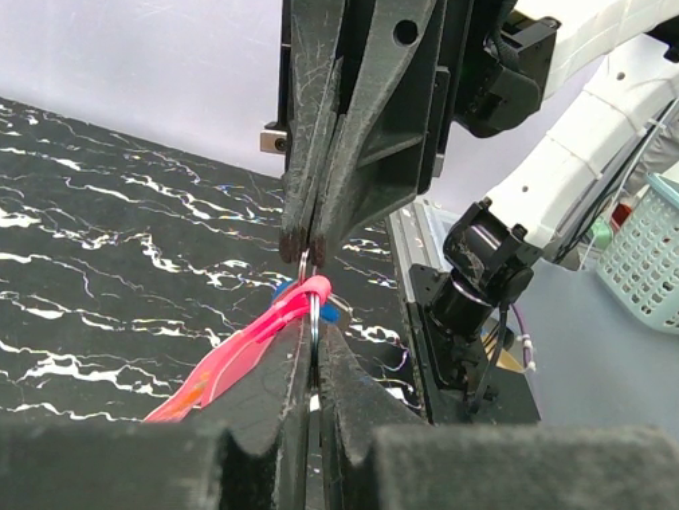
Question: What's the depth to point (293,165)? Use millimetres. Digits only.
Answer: 159

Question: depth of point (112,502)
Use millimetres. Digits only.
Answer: 30

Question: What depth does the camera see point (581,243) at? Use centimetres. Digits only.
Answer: 83.4

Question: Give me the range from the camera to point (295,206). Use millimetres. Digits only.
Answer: 154

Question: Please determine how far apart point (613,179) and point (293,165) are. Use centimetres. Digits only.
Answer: 73.1

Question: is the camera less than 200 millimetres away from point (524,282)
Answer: nope

